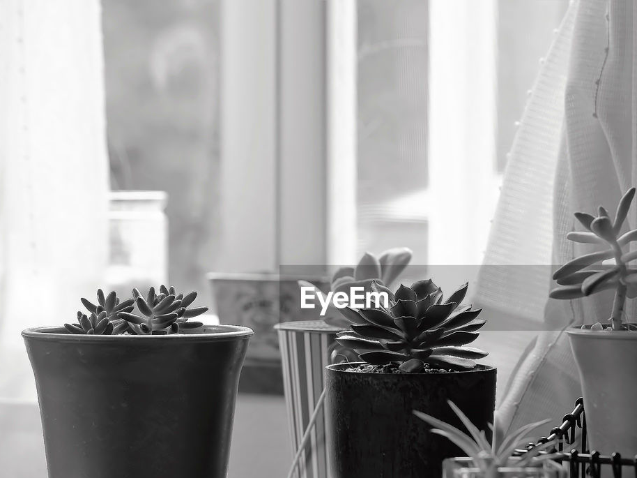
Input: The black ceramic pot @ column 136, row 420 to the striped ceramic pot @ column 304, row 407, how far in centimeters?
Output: 17.0 cm.
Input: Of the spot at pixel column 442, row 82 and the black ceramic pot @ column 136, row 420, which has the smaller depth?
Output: The black ceramic pot @ column 136, row 420.
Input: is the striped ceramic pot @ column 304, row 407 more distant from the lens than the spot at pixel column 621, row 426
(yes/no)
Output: Yes.
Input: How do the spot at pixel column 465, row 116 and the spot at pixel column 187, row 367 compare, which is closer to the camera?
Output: The spot at pixel column 187, row 367.
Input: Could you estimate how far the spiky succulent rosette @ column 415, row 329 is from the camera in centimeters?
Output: 76.0 cm.
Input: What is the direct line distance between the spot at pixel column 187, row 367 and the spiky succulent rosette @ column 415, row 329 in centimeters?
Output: 11.8 cm.
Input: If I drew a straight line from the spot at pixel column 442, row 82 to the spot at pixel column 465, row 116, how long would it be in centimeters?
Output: 3.6 cm.
